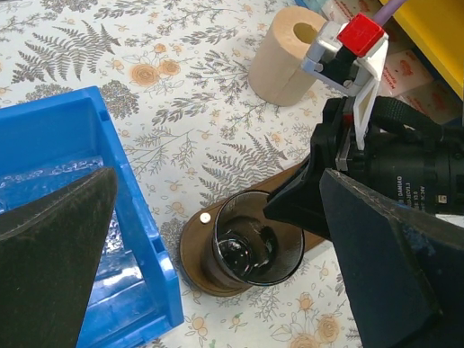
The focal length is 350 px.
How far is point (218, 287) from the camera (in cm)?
37.2
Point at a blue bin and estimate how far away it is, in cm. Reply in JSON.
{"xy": [6, 156], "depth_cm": 36.3}
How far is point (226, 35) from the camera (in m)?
0.60
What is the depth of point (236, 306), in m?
0.40
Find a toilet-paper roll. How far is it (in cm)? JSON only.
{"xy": [278, 80], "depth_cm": 50.8}
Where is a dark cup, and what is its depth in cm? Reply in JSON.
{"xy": [254, 249], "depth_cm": 35.7}
